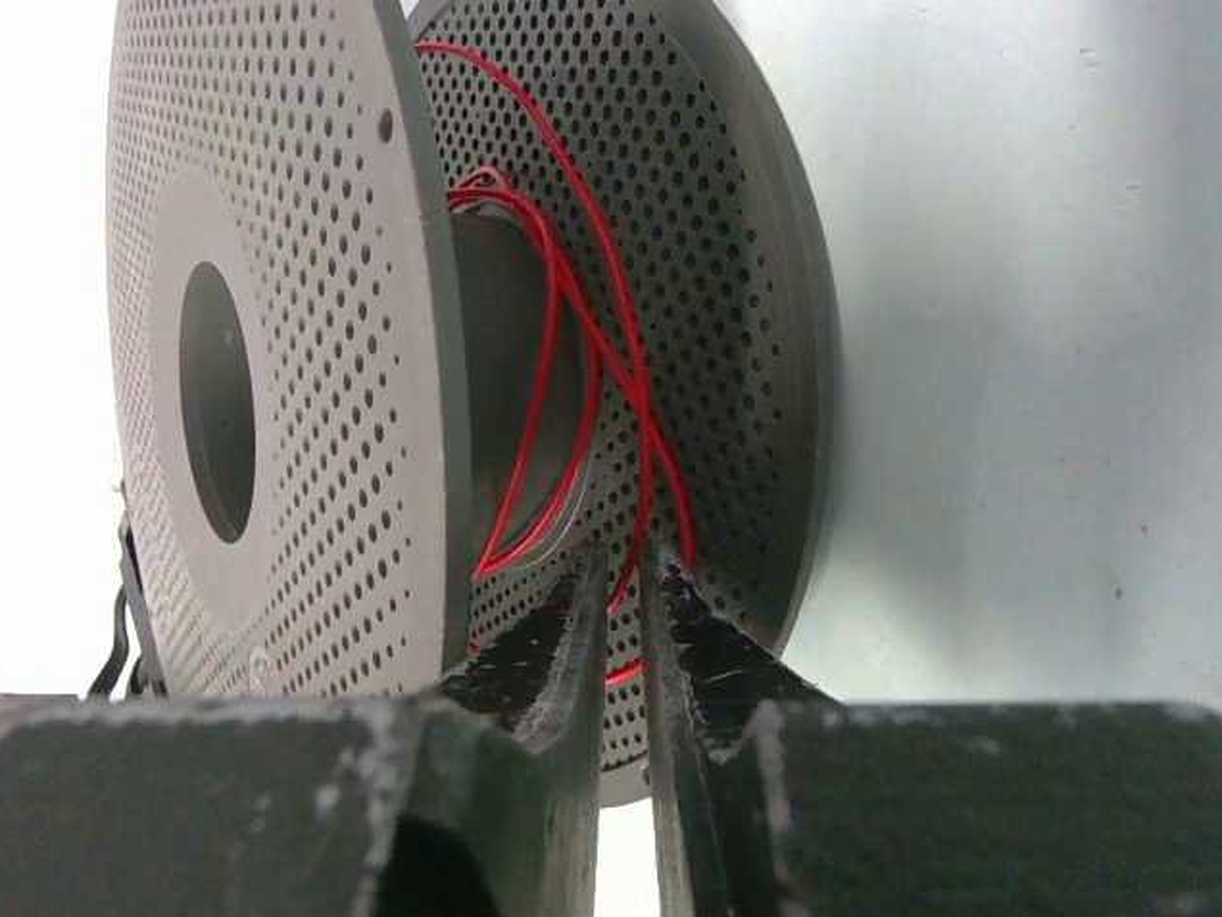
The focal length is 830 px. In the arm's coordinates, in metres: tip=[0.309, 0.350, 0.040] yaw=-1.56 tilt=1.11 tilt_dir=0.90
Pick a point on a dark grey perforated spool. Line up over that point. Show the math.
Dark grey perforated spool: pixel (638, 72)
Going straight down, the gripper lands at: (622, 559)
Gap right in the image ≈ -0.020 m
Gap up in the image ≈ 0.085 m
Image right, in the arm's axes = (cos(yaw), sin(yaw)) = (cos(-1.56), sin(-1.56)) = (0.011, -1.000)
Image up, in the arm's axes = (-sin(yaw), cos(yaw)) = (1.000, 0.011)
Move = gap right × image right + gap up × image up = -0.020 × (0.011, -1.000) + 0.085 × (1.000, 0.011) = (0.085, 0.021) m
Target = tip + move = (0.309, 0.350) + (0.085, 0.021) = (0.394, 0.371) m
Distance to move = √(0.085² + 0.021²) = 0.088 m
Already lined up (within 0.02 m)? 0.088 ≥ 0.02, so no
